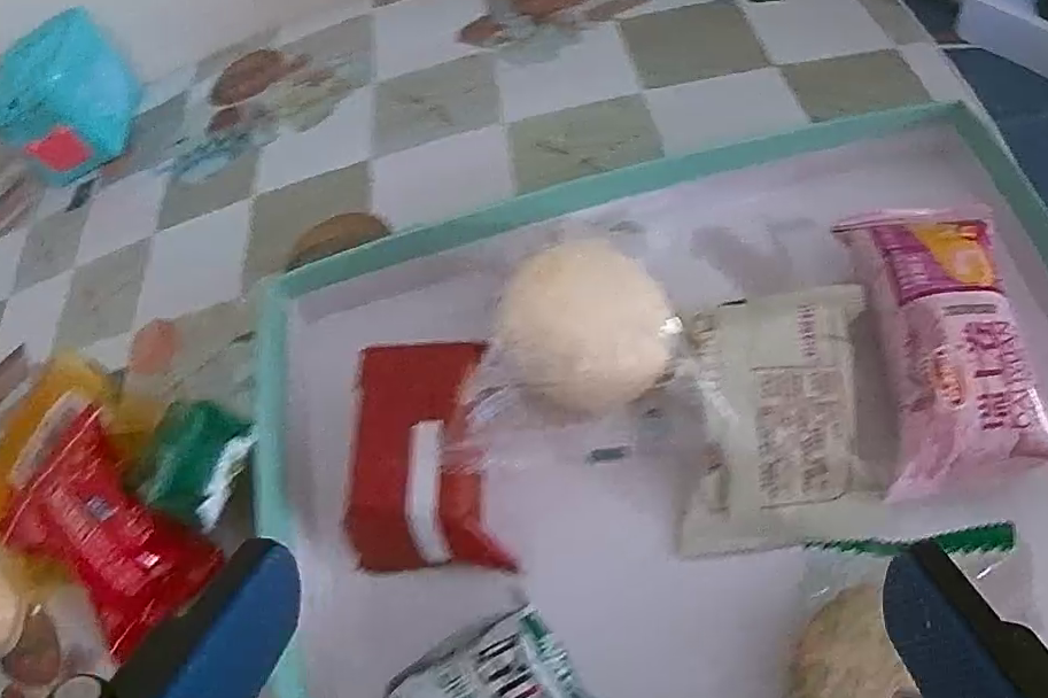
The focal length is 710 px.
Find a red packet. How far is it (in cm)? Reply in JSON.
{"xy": [412, 459], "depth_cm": 21.3}
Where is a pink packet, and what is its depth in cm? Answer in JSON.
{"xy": [957, 367], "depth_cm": 19.0}
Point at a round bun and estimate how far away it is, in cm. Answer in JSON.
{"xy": [584, 322], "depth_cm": 21.2}
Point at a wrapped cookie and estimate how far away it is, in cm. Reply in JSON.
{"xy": [848, 666], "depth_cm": 16.7}
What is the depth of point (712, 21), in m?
0.335
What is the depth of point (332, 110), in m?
0.348
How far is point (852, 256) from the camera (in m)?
0.236
